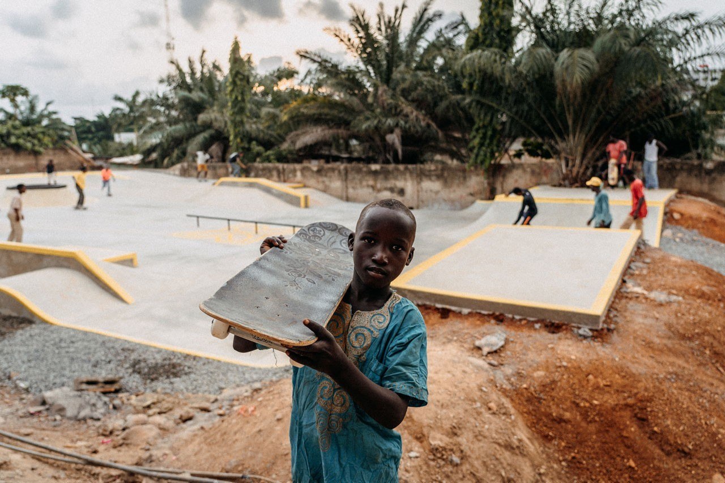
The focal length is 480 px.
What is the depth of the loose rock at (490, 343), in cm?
455.1
